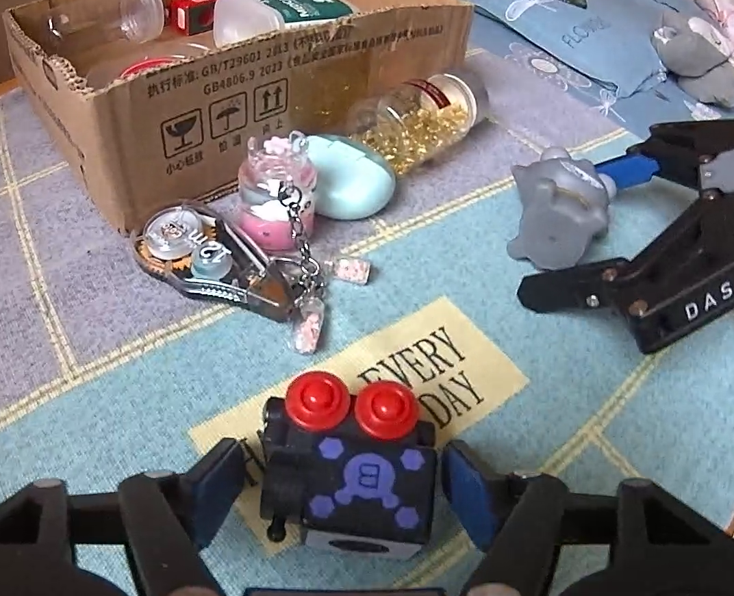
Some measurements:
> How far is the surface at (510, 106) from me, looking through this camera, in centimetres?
35.8 centimetres
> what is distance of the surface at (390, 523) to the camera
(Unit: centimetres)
12.0 centimetres
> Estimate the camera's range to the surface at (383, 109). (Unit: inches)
10.0 inches
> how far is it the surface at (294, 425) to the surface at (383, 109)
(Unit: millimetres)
181 millimetres
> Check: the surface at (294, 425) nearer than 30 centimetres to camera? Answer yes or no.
yes
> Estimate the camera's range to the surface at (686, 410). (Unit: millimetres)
192 millimetres
